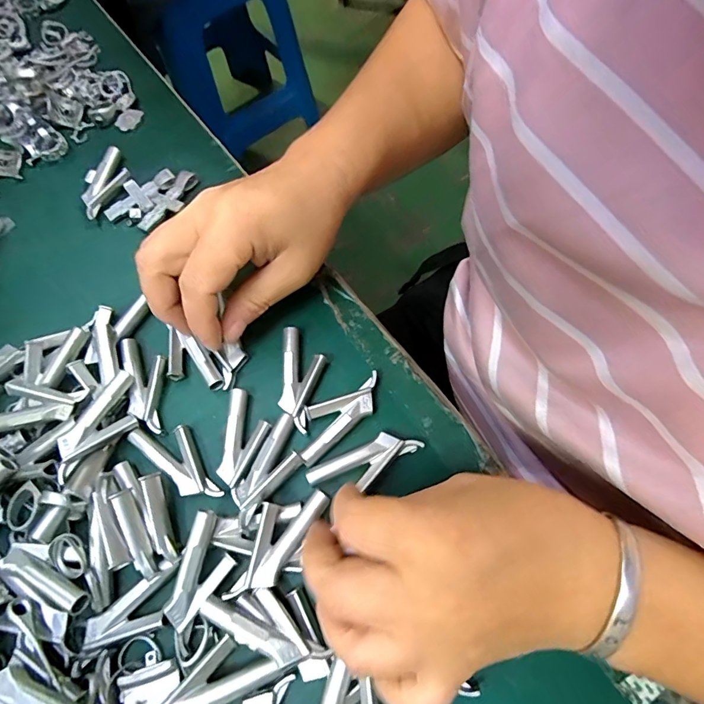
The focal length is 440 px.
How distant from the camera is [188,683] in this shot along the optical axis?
0.201 metres

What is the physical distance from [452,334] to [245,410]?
6.81 inches

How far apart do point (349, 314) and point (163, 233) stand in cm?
11.8

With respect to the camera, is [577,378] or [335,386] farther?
[335,386]

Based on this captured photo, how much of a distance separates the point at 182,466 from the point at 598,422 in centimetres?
22.2

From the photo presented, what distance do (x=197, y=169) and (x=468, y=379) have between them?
26.1 cm

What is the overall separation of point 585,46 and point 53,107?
385 millimetres

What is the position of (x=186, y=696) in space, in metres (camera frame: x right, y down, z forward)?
(-0.075, 0.155, 0.198)

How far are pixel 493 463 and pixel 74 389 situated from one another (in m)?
0.257

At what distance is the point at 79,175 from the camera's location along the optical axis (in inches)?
13.34

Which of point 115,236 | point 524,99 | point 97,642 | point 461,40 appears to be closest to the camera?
point 524,99

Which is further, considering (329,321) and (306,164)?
(329,321)

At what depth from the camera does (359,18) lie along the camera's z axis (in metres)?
1.397

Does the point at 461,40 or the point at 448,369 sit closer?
the point at 461,40

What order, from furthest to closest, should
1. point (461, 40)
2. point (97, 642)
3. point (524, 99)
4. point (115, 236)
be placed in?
point (115, 236) > point (461, 40) > point (97, 642) > point (524, 99)

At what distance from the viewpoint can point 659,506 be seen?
179 mm

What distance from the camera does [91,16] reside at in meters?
0.412

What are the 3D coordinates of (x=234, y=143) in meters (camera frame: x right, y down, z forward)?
(-0.281, -0.501, 1.056)

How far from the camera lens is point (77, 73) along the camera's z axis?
0.374 metres

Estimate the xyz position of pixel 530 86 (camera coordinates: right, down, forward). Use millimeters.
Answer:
(73, -109, 181)

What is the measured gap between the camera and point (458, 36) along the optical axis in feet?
0.847

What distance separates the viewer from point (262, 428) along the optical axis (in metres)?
0.250

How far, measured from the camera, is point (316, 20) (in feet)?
4.538
